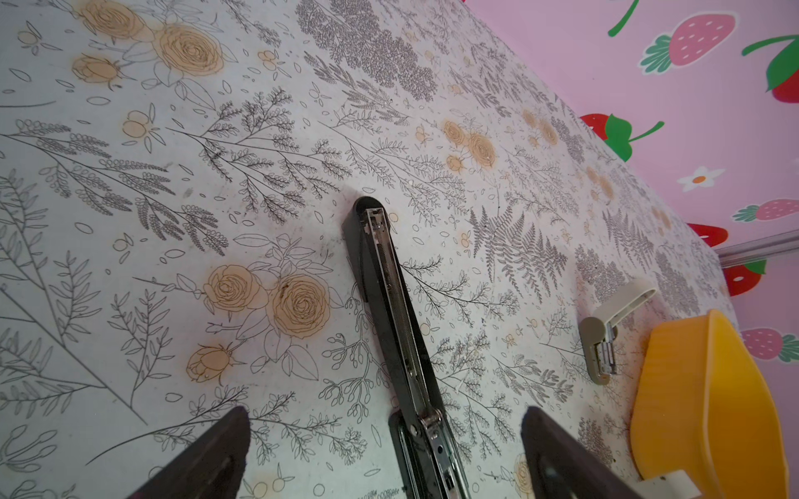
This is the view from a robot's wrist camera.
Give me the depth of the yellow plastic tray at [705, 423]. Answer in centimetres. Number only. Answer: 26
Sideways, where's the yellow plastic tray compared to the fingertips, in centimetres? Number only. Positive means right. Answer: +29
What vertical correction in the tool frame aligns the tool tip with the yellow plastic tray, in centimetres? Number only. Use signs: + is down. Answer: +15
